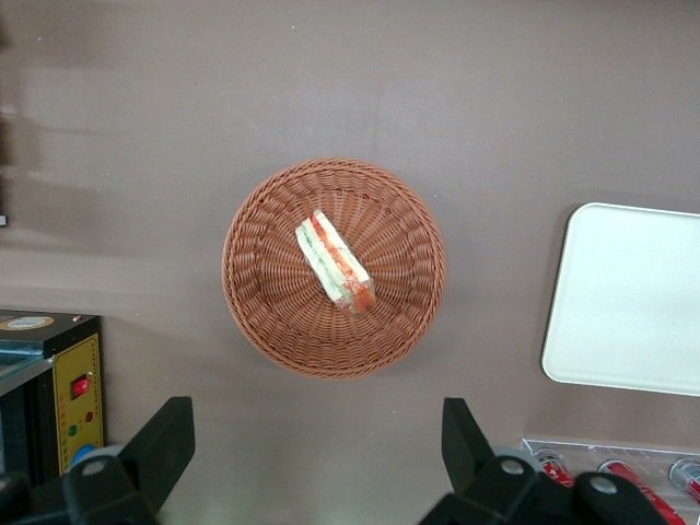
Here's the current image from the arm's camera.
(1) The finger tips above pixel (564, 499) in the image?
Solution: Yes.
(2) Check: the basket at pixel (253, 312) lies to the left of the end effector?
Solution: Yes.
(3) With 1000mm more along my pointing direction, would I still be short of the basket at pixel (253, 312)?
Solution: No.
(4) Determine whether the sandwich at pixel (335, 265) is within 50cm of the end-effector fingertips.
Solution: Yes.
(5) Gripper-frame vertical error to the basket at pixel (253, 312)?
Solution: Down 78mm.
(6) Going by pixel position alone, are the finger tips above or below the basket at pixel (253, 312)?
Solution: Below.
